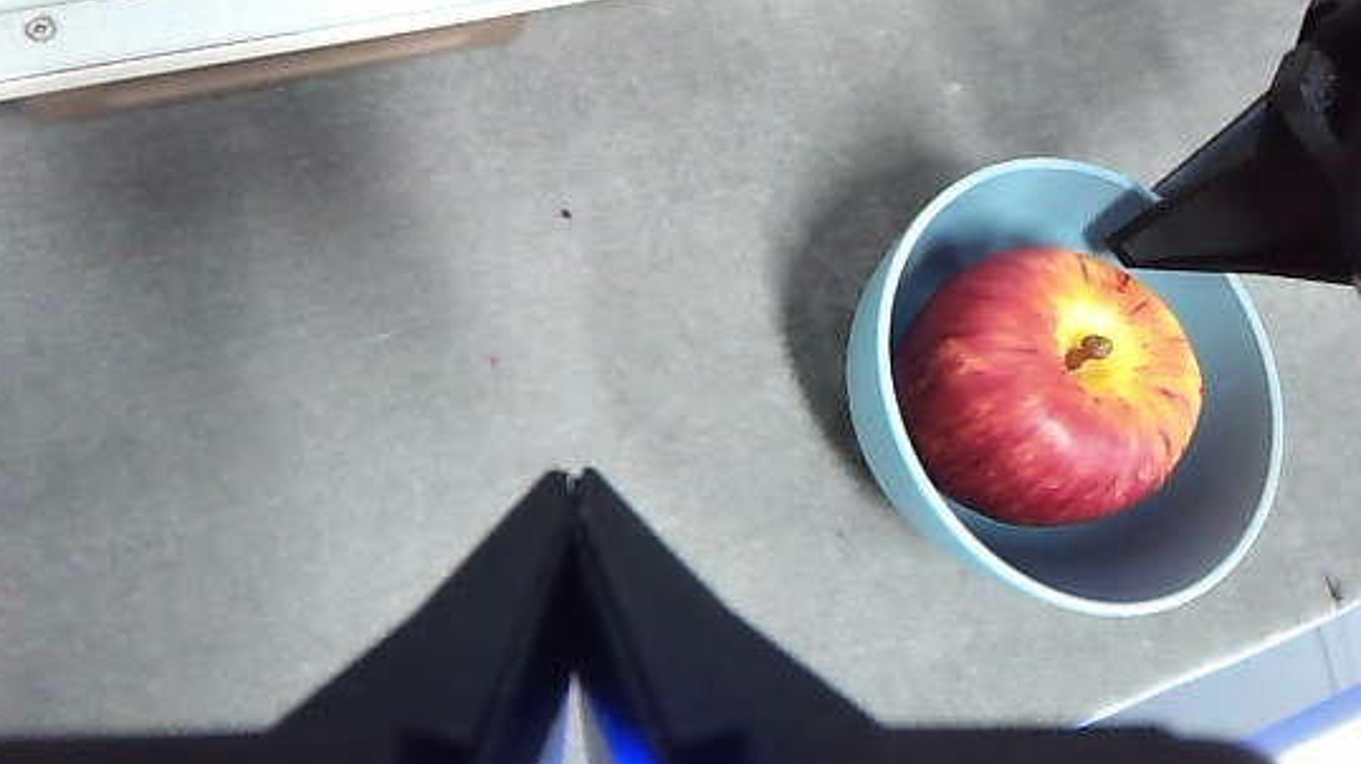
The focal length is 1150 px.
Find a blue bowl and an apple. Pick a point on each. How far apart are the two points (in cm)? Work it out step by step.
Blue bowl: at (1139, 562), depth ≈ 30.9 cm
Apple: at (1048, 380), depth ≈ 29.4 cm
Difference across the image ≈ 5.8 cm
Depth difference = 30.9 - 29.4 = 1.5 cm
Total distance = √(difference across the image² + depth difference²) = √(5.8² + 1.5²) = 6.0 cm
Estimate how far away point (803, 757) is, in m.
0.056
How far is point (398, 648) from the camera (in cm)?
9.0
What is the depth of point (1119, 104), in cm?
40.2
